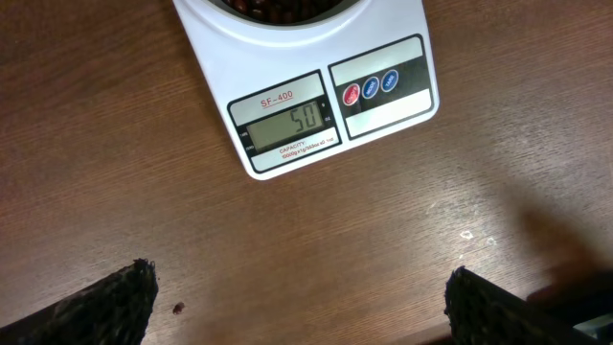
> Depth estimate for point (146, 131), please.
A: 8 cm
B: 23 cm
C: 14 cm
B: 23 cm
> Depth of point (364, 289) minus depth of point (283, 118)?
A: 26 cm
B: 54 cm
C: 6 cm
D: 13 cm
C: 6 cm
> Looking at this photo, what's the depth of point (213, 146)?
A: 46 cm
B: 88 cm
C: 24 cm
C: 24 cm
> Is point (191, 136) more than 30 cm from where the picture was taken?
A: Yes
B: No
B: No
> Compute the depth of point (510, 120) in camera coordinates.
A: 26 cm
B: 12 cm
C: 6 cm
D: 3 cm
A: 26 cm
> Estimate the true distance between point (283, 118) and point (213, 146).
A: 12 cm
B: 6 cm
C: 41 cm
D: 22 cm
B: 6 cm
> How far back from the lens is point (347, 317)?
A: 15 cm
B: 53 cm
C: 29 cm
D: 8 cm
C: 29 cm
